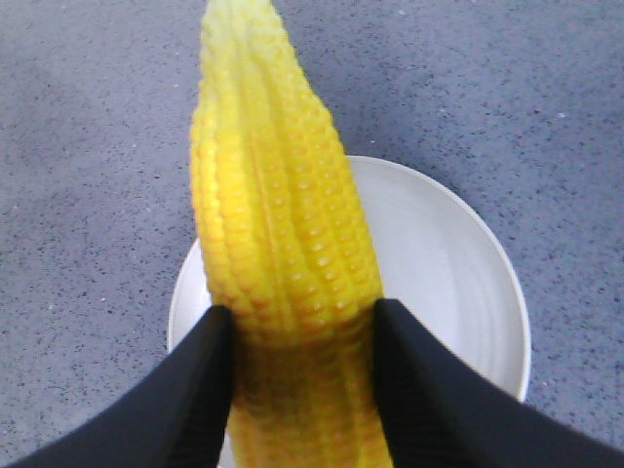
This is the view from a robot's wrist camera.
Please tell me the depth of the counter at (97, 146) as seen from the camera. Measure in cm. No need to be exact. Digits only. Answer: 36
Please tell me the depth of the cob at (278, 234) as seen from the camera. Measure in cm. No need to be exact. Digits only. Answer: 11
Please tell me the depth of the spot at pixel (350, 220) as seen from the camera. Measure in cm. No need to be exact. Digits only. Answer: 11
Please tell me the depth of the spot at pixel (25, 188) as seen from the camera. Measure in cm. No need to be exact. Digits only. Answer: 36
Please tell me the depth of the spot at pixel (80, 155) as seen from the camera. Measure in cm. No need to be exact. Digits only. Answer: 36
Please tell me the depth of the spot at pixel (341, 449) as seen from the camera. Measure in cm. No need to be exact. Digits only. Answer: 11
